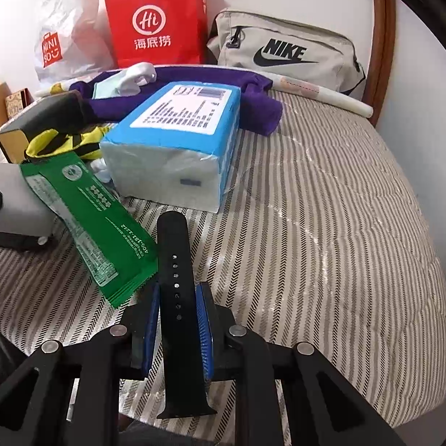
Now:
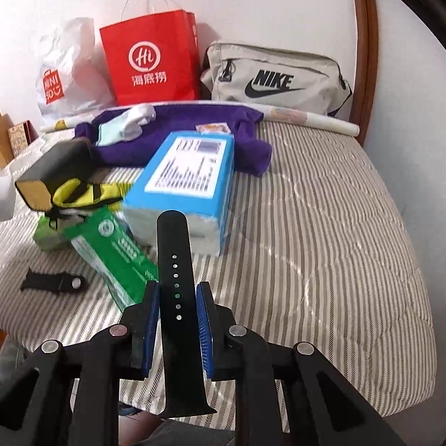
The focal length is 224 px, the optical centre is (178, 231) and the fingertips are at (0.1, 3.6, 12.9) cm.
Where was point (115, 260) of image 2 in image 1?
[84, 208]
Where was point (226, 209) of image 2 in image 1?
[229, 160]
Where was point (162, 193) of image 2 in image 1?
[151, 128]
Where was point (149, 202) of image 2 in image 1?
[134, 137]
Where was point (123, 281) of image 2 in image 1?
[94, 234]
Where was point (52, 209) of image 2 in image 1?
[25, 160]
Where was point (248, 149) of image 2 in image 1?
[256, 106]
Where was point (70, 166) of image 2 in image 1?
[57, 117]
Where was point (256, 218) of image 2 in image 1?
[264, 177]
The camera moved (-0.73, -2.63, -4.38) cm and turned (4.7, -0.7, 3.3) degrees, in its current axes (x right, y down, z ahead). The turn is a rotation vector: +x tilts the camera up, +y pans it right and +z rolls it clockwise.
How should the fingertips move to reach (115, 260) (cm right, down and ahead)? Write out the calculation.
Same point in image 1: (84, 208)
Lens distortion: too large to triangulate
Depth by eye ≈ 19.5 cm
Right of the camera ≈ -5.6 cm
Down from the camera ≈ 2.7 cm
From the fingertips = (right, down, depth) − fingertips = (-5.6, 2.7, 19.5) − (0.1, 3.6, 12.9) = (-5.7, -0.9, 6.6) cm
Between the fingers? no
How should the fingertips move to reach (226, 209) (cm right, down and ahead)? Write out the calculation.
Same point in image 1: (229, 160)
Lens distortion: too large to triangulate
Depth by eye ≈ 23.6 cm
Right of the camera = (x − centre x) × depth ÷ focal length = (226 − 178) × 23.6 ÷ 224 = 5.1 cm
Down from the camera = (y − centre y) × depth ÷ focal length = (209 − 231) × 23.6 ÷ 224 = -2.3 cm
From the fingertips = (right, down, depth) − fingertips = (5.1, -2.3, 23.6) − (0.1, 3.6, 12.9) = (5.0, -5.9, 10.7) cm
Between the fingers? no
